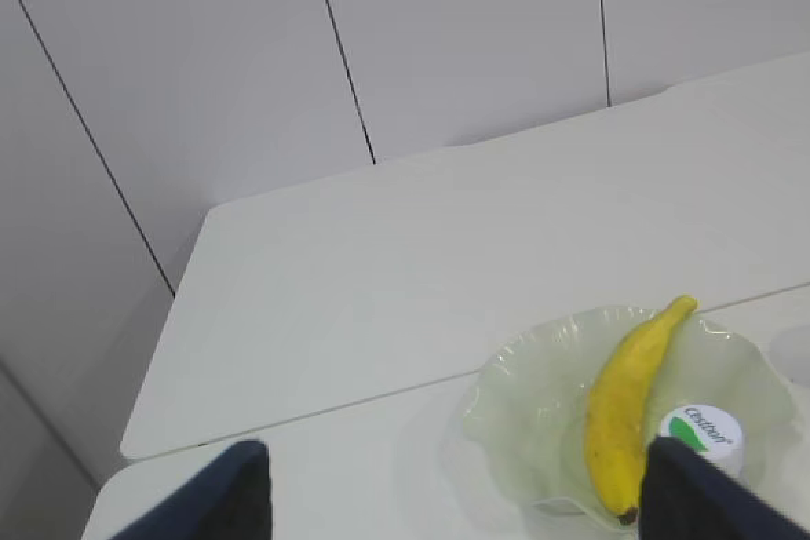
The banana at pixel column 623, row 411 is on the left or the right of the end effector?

right

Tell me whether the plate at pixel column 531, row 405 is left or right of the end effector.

right

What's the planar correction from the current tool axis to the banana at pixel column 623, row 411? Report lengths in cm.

12.2 to the right and 16.4 down

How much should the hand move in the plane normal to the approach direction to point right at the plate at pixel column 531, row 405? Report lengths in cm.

6.6 to the right and 19.2 down

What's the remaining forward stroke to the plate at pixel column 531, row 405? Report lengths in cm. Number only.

37.1

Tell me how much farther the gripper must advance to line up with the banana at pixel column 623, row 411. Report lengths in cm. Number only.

31.5

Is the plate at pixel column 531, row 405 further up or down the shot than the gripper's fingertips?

up

